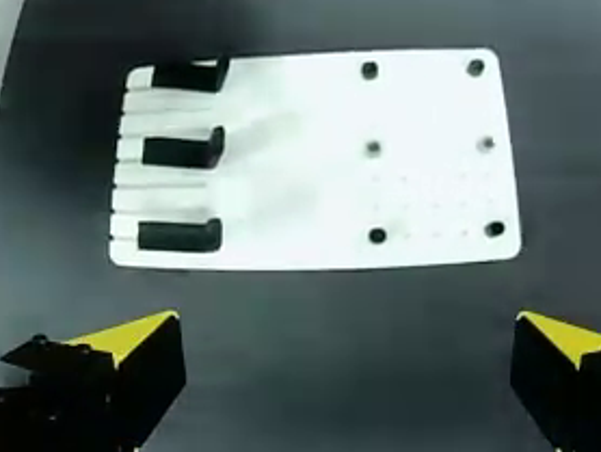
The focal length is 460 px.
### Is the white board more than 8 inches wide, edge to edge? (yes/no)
No

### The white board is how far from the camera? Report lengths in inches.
Approx. 12.5 inches

